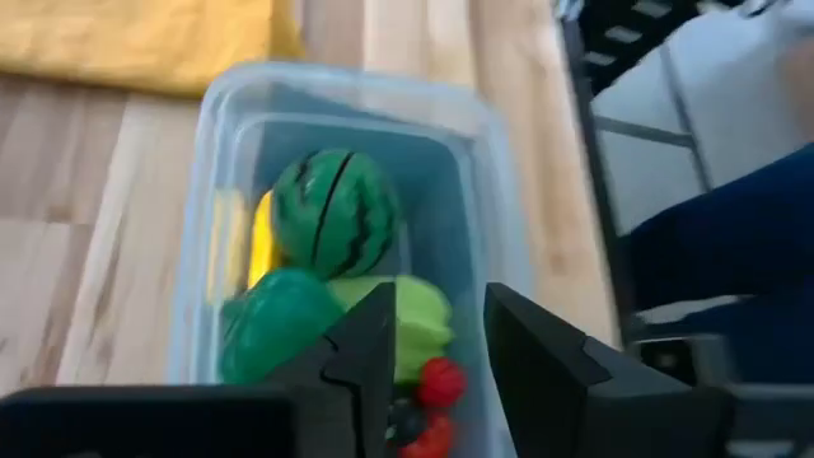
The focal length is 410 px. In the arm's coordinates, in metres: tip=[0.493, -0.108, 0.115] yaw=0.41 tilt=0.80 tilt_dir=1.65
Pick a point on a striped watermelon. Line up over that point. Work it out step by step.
Striped watermelon: at (335, 216)
Going straight down, the gripper lands at: (354, 356)
Offset right in the picture ≈ -0.024 m
Offset up in the picture ≈ 0.048 m
Picture right, in the arm's axes = (cos(yaw), sin(yaw)) = (cos(0.41), sin(0.41)) = (0.917, 0.399)
Picture up, in the arm's axes = (-sin(yaw), cos(yaw)) = (-0.399, 0.917)
Move = offset right × picture right + offset up × picture up = -0.024 × (0.917, 0.399) + 0.048 × (-0.399, 0.917) = (-0.041, 0.034) m
New position = tip + move = (0.493, -0.108) + (-0.041, 0.034) = (0.452, -0.074) m
Length of the move = √((-0.041)² + 0.034²) = 0.053 m
Lined up before moving (within 0.02 m)? 0.053 ≥ 0.02, so no
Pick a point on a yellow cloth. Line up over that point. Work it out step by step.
Yellow cloth: at (154, 45)
Going straight down, the gripper lands at: (354, 356)
Offset right in the picture ≈ -0.127 m
Offset up in the picture ≈ 0.163 m
Picture right, in the arm's axes = (cos(yaw), sin(yaw)) = (cos(0.41), sin(0.41)) = (0.917, 0.399)
Picture up, in the arm's axes = (-sin(yaw), cos(yaw)) = (-0.399, 0.917)
Move = offset right × picture right + offset up × picture up = -0.127 × (0.917, 0.399) + 0.163 × (-0.399, 0.917) = (-0.181, 0.099) m
New position = tip + move = (0.493, -0.108) + (-0.181, 0.099) = (0.312, -0.009) m
Length of the move = √((-0.181)² + 0.099²) = 0.206 m
Lined up before moving (within 0.02 m)? 0.206 ≥ 0.02, so no
